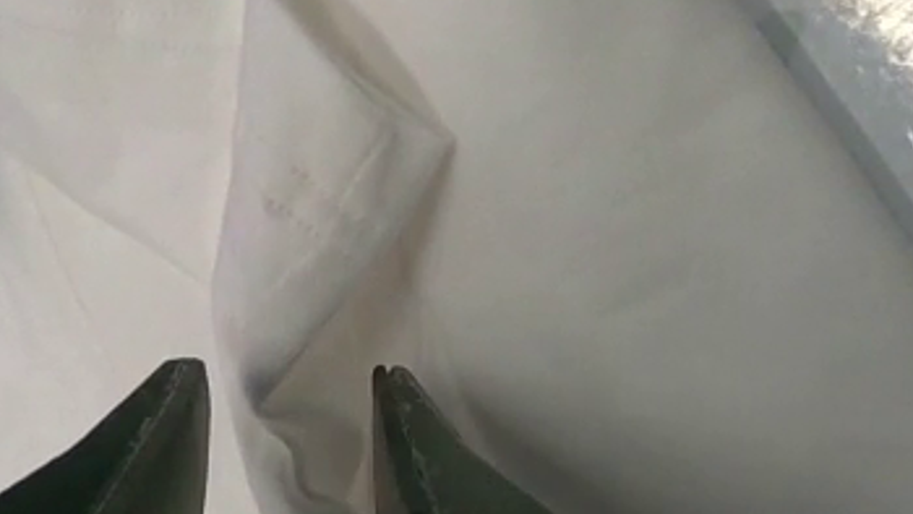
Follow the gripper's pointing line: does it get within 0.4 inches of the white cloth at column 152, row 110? No
